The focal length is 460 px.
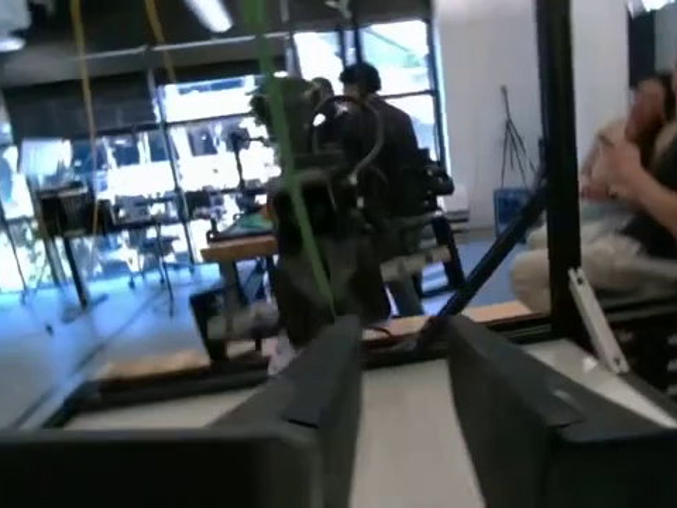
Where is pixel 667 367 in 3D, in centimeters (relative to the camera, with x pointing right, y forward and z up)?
(51.1, 67.6, -17.6)

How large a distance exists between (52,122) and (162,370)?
15.338 feet

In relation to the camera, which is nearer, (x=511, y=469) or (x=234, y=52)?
(x=511, y=469)

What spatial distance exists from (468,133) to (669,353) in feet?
14.986

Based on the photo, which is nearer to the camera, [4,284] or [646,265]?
[646,265]

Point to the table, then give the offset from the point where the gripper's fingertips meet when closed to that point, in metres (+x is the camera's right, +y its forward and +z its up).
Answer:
[239,247], offset (-0.444, 1.896, 0.047)

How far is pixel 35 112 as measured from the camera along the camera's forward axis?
4448 millimetres

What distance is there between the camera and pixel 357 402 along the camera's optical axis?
9.3cm

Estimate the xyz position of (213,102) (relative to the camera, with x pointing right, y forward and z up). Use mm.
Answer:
(-1213, 4527, 1479)

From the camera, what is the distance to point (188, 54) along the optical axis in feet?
14.437

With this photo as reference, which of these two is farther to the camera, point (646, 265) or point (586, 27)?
point (586, 27)

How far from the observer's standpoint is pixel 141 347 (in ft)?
11.091

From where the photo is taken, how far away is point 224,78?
4.484 metres

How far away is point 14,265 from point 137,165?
1.490 meters

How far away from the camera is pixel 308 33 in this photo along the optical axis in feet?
15.116

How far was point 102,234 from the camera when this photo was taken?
4.343 metres

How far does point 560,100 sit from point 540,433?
0.622 meters

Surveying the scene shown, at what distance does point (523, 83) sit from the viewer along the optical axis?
4.802 meters
